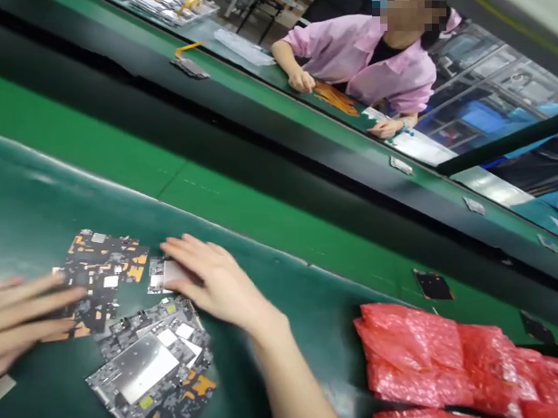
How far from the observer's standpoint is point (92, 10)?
1.900ft

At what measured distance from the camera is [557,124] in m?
0.964

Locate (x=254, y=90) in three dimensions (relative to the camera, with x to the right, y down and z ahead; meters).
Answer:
(-0.068, -0.439, 0.754)

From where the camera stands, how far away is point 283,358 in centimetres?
33.2

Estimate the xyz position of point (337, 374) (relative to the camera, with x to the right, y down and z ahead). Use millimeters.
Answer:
(74, 303, 471)

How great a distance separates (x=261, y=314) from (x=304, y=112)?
0.732 metres

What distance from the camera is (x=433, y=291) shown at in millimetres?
697

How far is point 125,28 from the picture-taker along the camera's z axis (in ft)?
1.989

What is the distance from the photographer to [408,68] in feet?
3.282

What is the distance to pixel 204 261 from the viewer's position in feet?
1.111

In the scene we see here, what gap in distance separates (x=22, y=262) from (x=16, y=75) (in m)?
0.405

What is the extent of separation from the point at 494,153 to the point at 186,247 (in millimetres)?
1135

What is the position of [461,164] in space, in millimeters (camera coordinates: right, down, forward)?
(619, -214, 1099)

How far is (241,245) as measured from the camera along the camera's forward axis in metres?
0.463

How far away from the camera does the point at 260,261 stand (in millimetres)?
470
